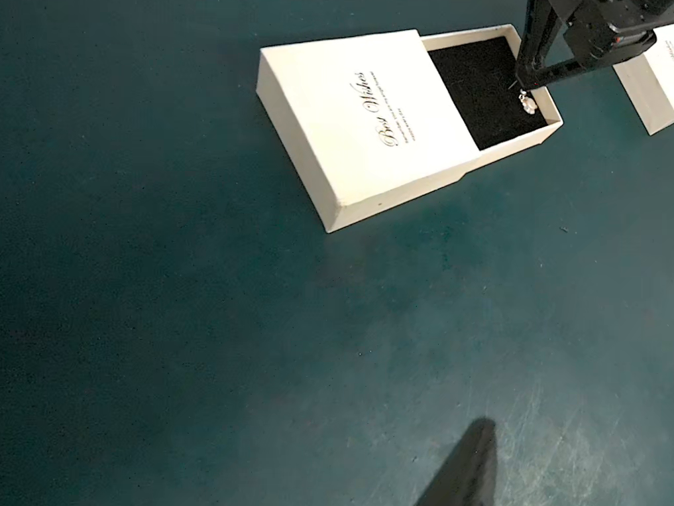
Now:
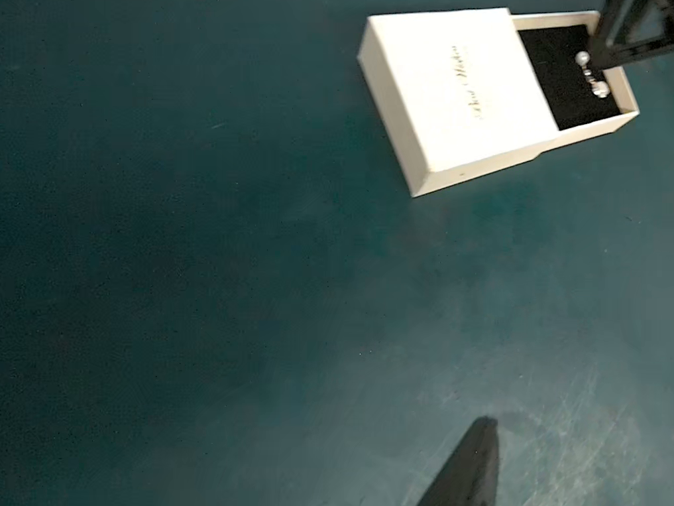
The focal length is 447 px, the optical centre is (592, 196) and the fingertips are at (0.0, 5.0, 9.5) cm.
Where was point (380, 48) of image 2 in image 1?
[276, 82]
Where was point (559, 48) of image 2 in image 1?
[475, 65]
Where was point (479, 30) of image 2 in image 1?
[386, 55]
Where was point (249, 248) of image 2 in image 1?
[137, 308]
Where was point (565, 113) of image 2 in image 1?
[487, 130]
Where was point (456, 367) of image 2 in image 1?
[386, 406]
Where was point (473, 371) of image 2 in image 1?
[405, 407]
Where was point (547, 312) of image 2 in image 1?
[484, 335]
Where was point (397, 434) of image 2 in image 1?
[323, 485]
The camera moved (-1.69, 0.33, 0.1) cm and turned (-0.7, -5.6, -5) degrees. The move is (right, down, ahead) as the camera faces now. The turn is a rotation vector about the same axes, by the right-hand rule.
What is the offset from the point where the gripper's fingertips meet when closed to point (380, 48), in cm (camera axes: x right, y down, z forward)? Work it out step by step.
In image 1: (276, 82)
Lens distortion: small
Without the rotation = (276, 82) rotated by (0.7, 5.6, 5) degrees = (347, 59)
Shift in x = 347 − 380 = -33 px
Pixels from centre = 347 − 592 = -245 px
Depth = (focal length × move right − pixels from centre × move ahead) ÷ shift = (447 × (-1.69) − (-245) × 0.1) ÷ (-33) = (-755.43 − (-24.5)) ÷ (-33) = -730.93 ÷ (-33) = 22.1 cm
Right of the camera ≈ -10.5 cm
Down from the camera ≈ -6.8 cm
Offset = (right, down, depth) − fingertips = (-10.5, -6.8, 22.1) − (0.0, 5.0, 9.5) = (-10.5, -11.8, 12.6) cm
Between the fingers? no
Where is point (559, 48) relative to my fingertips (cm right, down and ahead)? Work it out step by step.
In image 1: (475, 65)
Lens distortion: small
Without the rotation = (475, 65) rotated by (0.7, 5.6, 5) degrees = (532, 54)
Shift in x = 532 − 559 = -27 px
Pixels from centre = 532 − 592 = -60 px
Depth = (focal length × move right − pixels from centre × move ahead) ÷ shift = (447 × (-1.69) − (-60) × 0.1) ÷ (-27) = (-755.43 − (-6)) ÷ (-27) = -749.43 ÷ (-27) = 27.8 cm
Right of the camera ≈ -2.0 cm
Down from the camera ≈ -8.5 cm
Offset = (right, down, depth) − fingertips = (-2.0, -8.5, 27.8) − (0.0, 5.0, 9.5) = (-2.0, -13.5, 18.3) cm
Between the fingers? no
